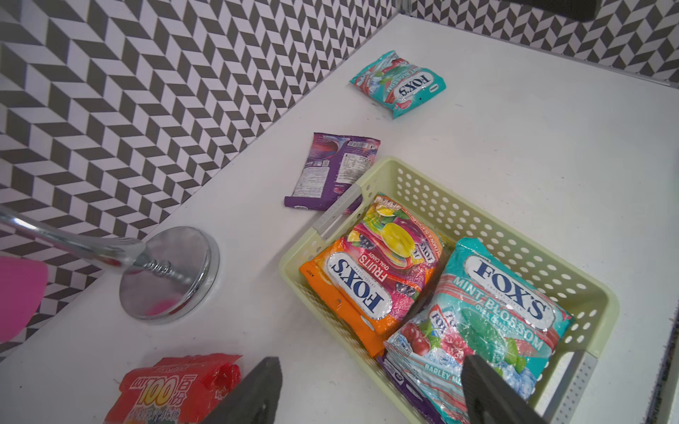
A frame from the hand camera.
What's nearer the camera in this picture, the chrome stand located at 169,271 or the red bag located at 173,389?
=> The red bag.
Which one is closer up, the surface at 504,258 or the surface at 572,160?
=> The surface at 504,258.
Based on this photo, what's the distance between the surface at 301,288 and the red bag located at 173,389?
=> 18.7cm.
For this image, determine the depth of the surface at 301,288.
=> 29.6cm.
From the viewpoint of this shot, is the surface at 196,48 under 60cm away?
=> Yes.
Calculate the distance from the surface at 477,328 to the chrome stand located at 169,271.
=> 45.2cm.
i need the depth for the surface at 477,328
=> 23.7cm.
